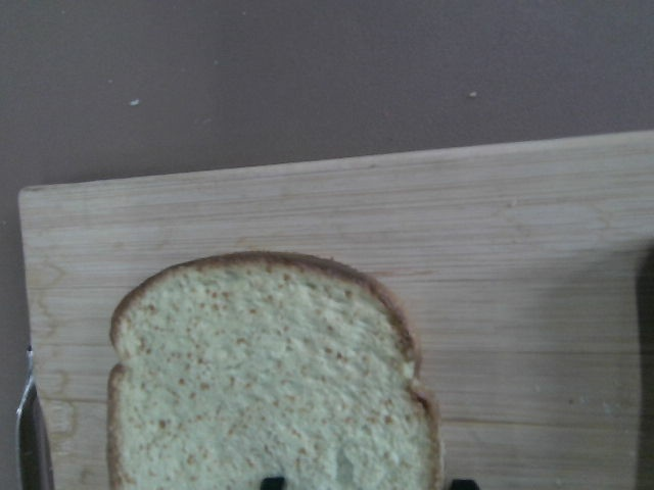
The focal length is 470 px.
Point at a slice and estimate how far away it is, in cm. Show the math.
Location: (269, 364)
Edges: (112, 371), (417, 371)
Apparent span = 417 - 112 = 305 px
Real span ≈ 10.4 cm
Distance = focal length × real span / apparent span = 470 × 10.4 / 305 = 16.0 cm
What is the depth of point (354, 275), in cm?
14.8
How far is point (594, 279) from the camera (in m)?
0.140
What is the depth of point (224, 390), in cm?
15.2
